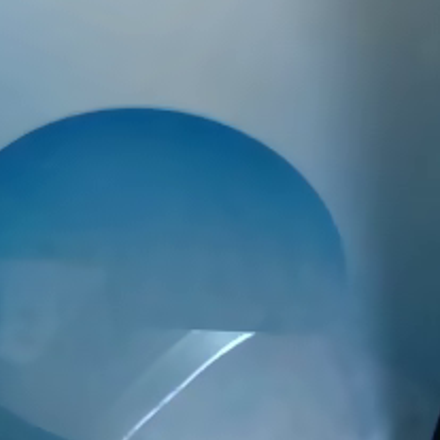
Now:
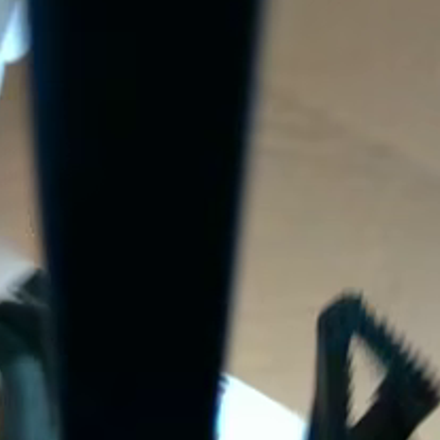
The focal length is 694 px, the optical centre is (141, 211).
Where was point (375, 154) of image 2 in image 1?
hidden
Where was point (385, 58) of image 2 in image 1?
out of view
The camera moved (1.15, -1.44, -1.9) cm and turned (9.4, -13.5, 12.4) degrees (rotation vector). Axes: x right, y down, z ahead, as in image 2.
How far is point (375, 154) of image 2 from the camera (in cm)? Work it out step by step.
Same point in image 1: hidden, so can't triangulate
Depth ≈ 86.3 cm
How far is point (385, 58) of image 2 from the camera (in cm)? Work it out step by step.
Same point in image 1: out of view, so can't triangulate
Depth ≈ 83.1 cm
